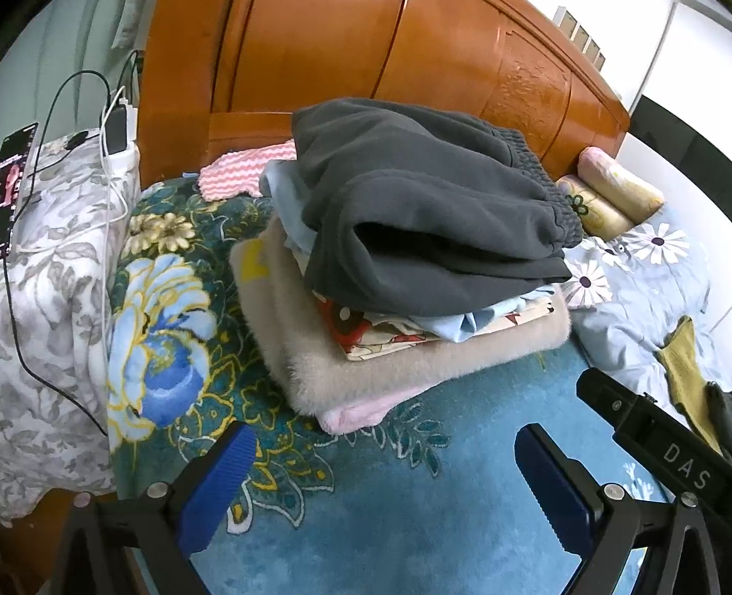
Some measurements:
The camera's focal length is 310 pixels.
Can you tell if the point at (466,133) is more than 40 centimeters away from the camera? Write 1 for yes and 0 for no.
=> 0
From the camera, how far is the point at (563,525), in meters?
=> 0.056 meters.
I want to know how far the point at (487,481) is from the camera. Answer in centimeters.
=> 24.1 centimeters.
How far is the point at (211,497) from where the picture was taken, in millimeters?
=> 68 millimeters.
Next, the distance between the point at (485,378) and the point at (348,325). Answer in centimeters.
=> 22.3 centimeters.
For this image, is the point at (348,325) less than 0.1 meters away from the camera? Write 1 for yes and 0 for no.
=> 0
